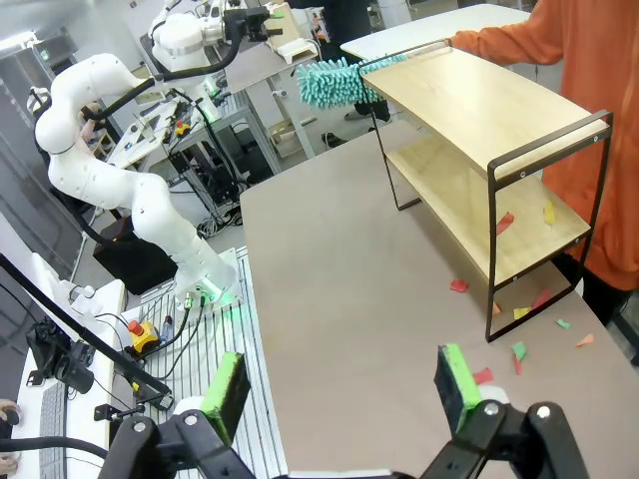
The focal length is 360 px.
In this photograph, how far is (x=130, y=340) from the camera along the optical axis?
1025mm

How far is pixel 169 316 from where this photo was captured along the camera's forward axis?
108.0 cm

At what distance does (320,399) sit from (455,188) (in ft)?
1.452

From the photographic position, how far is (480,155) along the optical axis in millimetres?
359

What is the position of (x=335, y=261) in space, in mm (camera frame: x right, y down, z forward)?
(42, 32, 805)

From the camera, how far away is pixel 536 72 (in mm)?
2698

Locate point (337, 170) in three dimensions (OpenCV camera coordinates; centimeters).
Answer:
(6.1, -23.0, 104.9)

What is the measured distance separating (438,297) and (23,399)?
142.3 cm

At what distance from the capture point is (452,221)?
55.1 centimetres

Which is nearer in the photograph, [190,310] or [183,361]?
[183,361]

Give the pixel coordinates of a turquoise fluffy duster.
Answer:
(334,82)

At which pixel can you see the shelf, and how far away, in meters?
(489,150), 0.359 meters

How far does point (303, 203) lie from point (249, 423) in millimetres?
597

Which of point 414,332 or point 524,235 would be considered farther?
point 414,332

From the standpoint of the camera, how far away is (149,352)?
3.292 ft

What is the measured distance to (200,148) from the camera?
2648mm

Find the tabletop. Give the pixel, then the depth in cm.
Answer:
[359,289], 73.1 cm

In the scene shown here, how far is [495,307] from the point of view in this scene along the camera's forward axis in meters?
0.587

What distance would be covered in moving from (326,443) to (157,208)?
0.645 m

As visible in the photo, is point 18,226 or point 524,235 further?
point 18,226
